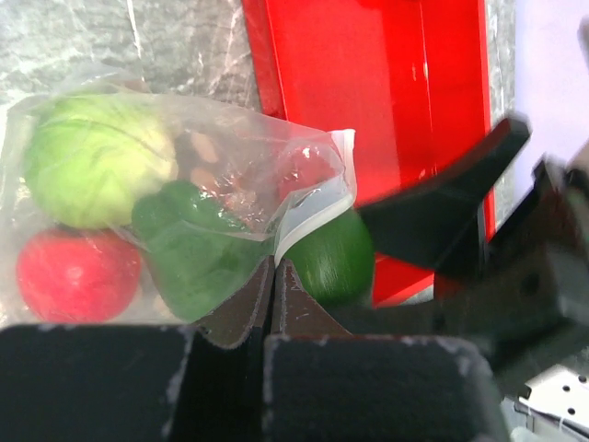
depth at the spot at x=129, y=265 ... 10.6 inches
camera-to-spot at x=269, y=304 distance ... 3.8 inches
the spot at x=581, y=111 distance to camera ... 22.6 inches
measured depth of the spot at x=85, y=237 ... 10.4 inches
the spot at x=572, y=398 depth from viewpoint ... 14.7 inches
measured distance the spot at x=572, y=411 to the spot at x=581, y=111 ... 18.0 inches
